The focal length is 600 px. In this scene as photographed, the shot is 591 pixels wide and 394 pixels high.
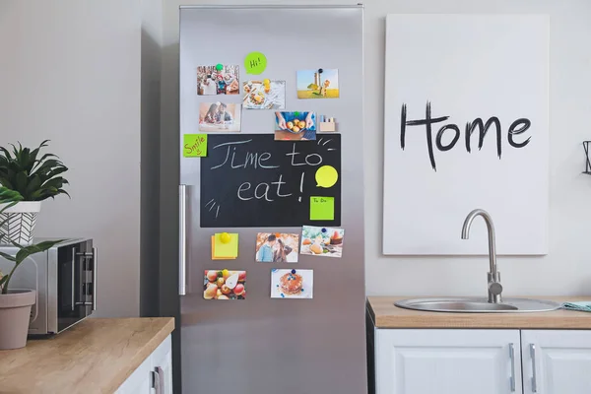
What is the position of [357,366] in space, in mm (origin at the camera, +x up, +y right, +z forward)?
(-603, 218, 2115)

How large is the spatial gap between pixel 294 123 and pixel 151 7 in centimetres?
95

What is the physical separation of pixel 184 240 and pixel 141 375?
2.08 feet

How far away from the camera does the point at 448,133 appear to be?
268 centimetres

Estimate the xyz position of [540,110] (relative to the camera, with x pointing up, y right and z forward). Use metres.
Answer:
(0.39, 1.09, 2.66)

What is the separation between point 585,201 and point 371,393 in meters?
1.31

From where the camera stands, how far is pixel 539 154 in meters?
2.66

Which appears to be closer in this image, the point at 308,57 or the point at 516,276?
the point at 308,57

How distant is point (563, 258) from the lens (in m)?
2.69

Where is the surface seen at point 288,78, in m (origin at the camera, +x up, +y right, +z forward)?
(0.43, -0.03, 2.16)

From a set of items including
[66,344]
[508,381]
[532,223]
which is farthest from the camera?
[532,223]

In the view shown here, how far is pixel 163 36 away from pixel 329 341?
5.26ft

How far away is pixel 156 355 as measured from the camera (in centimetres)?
175

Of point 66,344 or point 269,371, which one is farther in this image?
point 269,371

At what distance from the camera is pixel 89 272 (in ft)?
6.30

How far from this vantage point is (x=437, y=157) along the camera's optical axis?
8.76ft

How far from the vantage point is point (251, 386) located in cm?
212

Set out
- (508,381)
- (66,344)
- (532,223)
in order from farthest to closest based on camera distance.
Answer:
1. (532,223)
2. (508,381)
3. (66,344)

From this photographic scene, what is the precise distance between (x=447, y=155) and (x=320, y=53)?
85 cm

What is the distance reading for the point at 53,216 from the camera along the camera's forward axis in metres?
2.34

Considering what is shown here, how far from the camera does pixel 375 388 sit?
2166 millimetres

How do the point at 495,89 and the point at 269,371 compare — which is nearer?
the point at 269,371

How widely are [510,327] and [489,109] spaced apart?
1.03m
